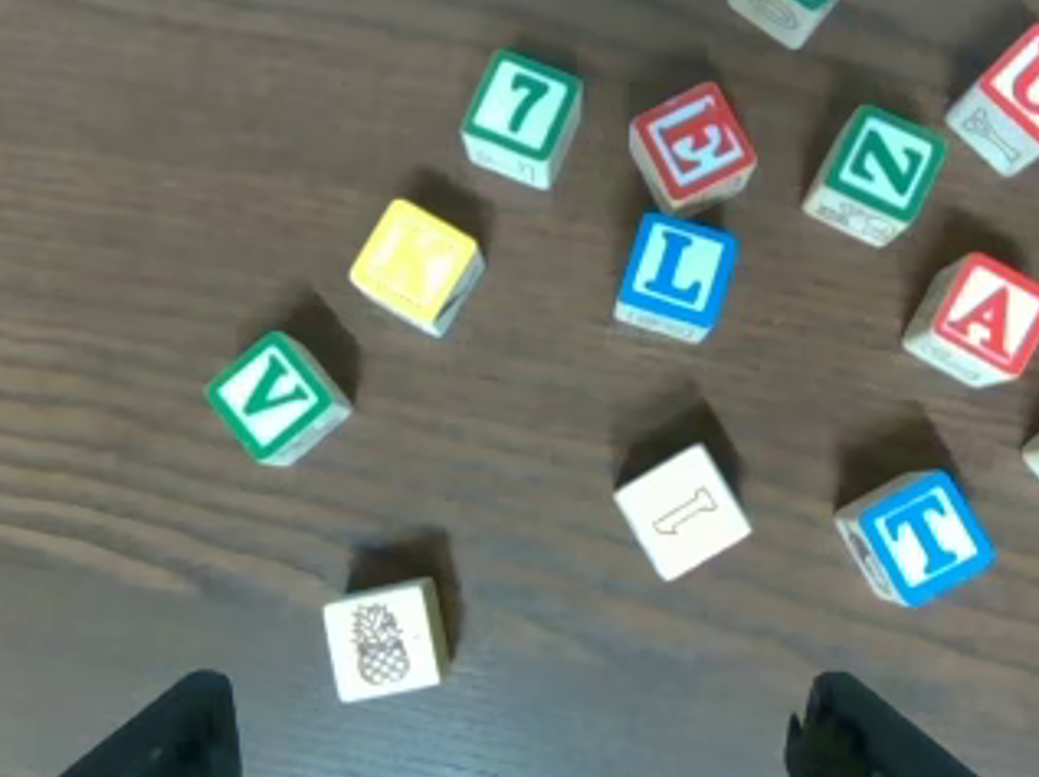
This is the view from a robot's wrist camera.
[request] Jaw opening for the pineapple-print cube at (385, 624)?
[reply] approximately 34 mm
